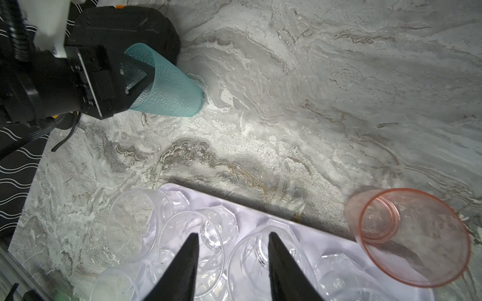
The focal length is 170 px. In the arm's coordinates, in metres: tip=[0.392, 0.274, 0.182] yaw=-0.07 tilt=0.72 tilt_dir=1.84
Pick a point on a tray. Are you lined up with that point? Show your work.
Tray: pixel (318, 242)
Spot straight below the gripper: (266, 208)
Error right in the picture ≈ 0.068 m
Error up in the picture ≈ -0.037 m
Picture right, in the arm's axes = (cos(yaw), sin(yaw)) = (cos(-0.07), sin(-0.07)) = (0.998, -0.070)
Picture up, in the arm's axes = (-sin(yaw), cos(yaw)) = (0.070, 0.998)
Move = error right × picture right + error up × picture up = 0.068 × (0.998, -0.070) + (-0.037) × (0.070, 0.998) = (0.065, -0.042) m
New position = tip + move = (0.392, 0.274) + (0.065, -0.042) = (0.457, 0.232) m
Length of the move = √(0.065² + (-0.042)²) = 0.077 m
Lined up (within 0.02 m)? 0.077 ≥ 0.02, so no
